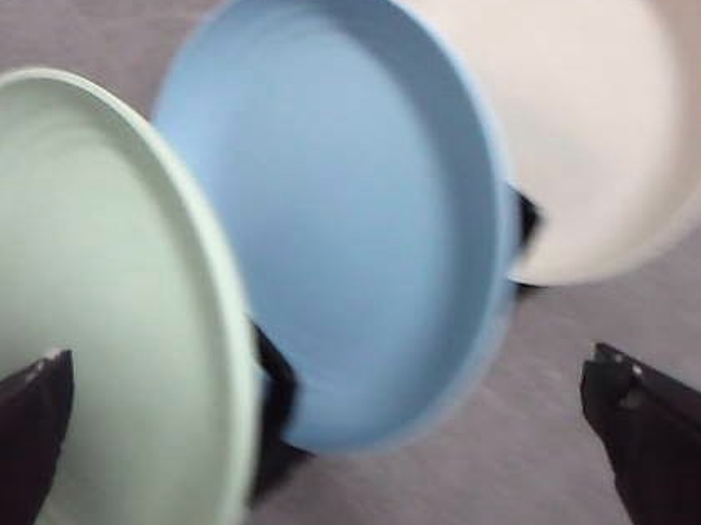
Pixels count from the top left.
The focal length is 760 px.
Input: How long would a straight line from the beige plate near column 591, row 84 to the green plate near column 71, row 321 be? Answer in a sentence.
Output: I get 29.4 cm.
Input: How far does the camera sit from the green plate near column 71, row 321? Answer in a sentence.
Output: The green plate near column 71, row 321 sits about 29.3 cm away.
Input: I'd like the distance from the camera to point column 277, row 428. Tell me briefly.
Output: About 33.9 cm from the camera.
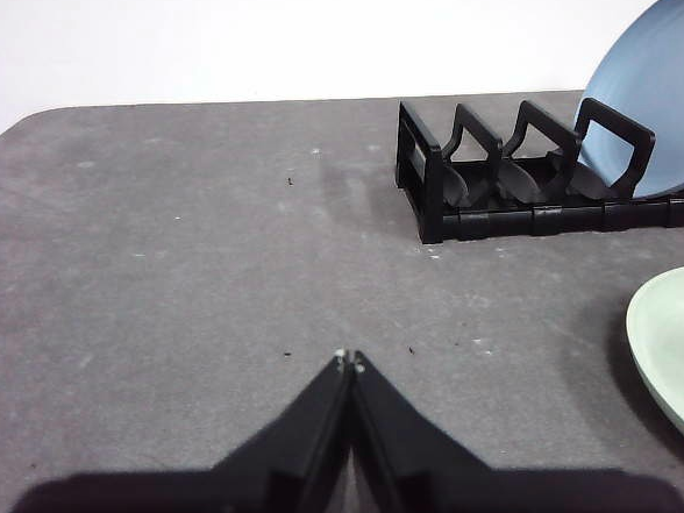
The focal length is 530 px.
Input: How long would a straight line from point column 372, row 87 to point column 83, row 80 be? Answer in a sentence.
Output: I get 39.4 cm.
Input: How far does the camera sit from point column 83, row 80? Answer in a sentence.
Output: Point column 83, row 80 sits about 72.0 cm away.
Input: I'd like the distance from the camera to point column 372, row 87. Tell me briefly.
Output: About 76.5 cm from the camera.
